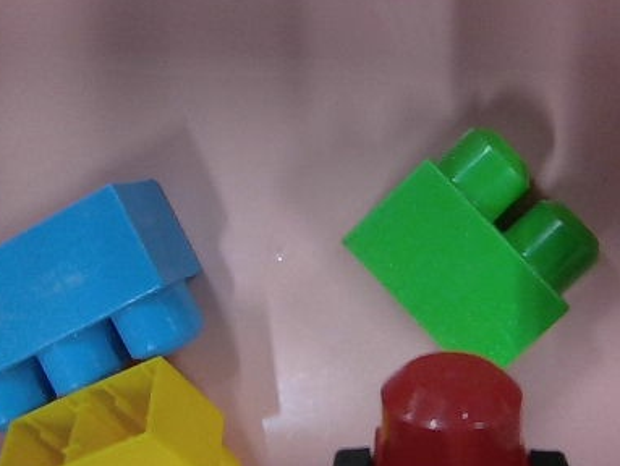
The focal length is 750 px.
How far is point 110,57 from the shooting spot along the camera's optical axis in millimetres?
280

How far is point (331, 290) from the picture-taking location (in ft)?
0.882

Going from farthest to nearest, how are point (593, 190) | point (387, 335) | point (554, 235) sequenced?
point (387, 335) > point (593, 190) > point (554, 235)

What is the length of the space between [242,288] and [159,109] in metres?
0.071

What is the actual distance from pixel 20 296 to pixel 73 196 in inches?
1.77

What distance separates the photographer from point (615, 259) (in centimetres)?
24.4

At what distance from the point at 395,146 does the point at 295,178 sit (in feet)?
0.123

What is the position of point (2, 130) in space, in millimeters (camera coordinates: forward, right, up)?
(294, -114, 38)

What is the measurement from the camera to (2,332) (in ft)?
0.872

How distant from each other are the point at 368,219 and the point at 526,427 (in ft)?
0.317

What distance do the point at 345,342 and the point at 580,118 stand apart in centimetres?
11.2

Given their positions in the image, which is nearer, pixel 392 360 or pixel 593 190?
pixel 593 190

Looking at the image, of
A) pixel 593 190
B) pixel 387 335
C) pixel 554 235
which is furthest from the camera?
pixel 387 335

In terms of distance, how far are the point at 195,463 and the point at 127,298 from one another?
2.25 inches

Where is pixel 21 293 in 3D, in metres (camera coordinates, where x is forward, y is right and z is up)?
(0.262, -0.095, -0.020)

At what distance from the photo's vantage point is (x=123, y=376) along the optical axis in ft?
0.852

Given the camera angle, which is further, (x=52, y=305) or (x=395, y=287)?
(x=52, y=305)

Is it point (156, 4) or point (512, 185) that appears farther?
point (156, 4)

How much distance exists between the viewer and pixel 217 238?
27.7 cm

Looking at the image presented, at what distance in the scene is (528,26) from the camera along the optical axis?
0.798 ft

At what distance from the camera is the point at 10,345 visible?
26.5 centimetres

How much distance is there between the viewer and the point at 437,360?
147mm

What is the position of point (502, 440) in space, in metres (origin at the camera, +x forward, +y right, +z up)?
(0.132, 0.034, -0.037)
